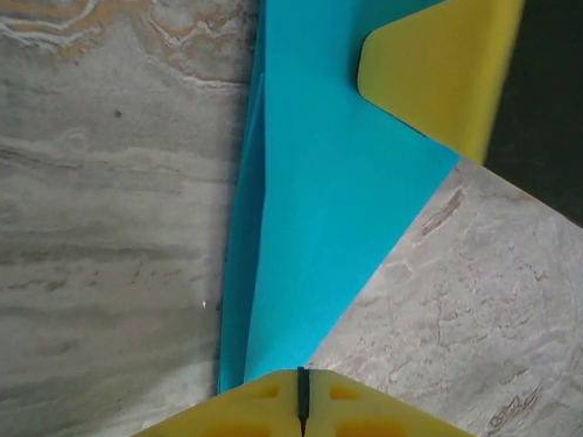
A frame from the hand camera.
What depth does the camera see the spot at pixel x=168, y=231 at (inches)? Leave out the unit.
Answer: 3.7
Where along the depth axis is the spot at pixel x=493, y=342, counting from the camera (inches)? Leave out the unit.
Answer: 7.6
distance camera the spot at pixel x=164, y=68
Give it in inches. Leave out the unit.
Answer: 3.5
Estimate the distance that separates the spot at pixel x=164, y=68 and the spot at pixel x=367, y=188. Give it in inches. Leave out the unit.
Answer: 2.5
closest to cam between the spot at pixel x=19, y=27 and the spot at pixel x=367, y=188?
Answer: spot at pixel x=19, y=27
is the camera less than 4 inches away from the spot at pixel x=539, y=149
Write 1 for yes and 0 for no.
Answer: 1
Camera-to-spot at pixel x=522, y=138 range (inches)? Leave out the unit.
Answer: 3.4
